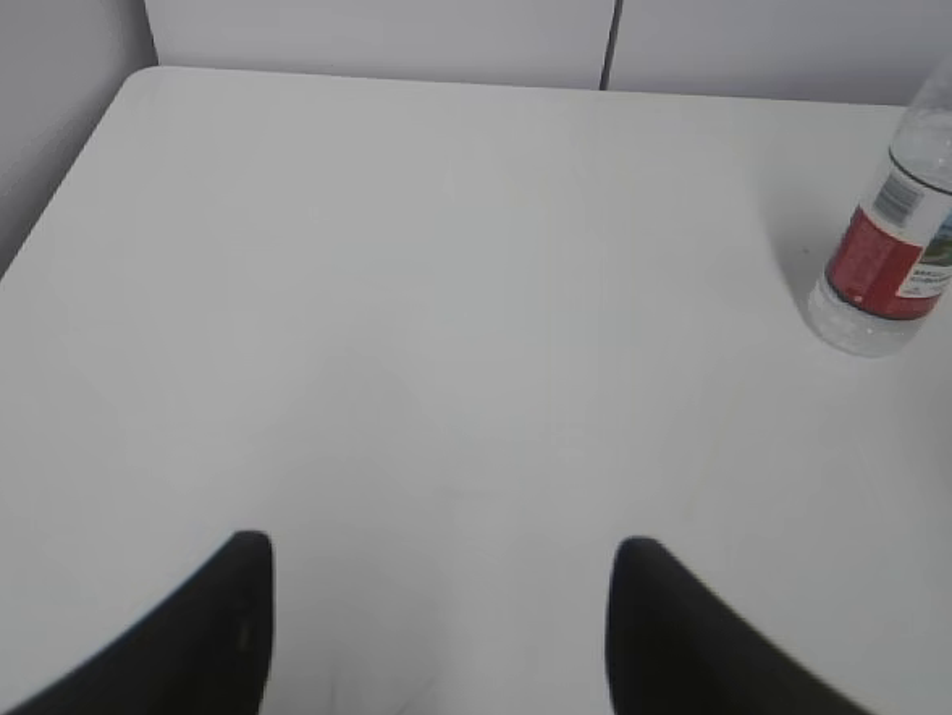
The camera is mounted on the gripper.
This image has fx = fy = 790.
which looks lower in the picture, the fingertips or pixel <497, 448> the fingertips
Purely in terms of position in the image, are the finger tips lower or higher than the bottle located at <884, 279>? lower
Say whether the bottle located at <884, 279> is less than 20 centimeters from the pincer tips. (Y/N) N
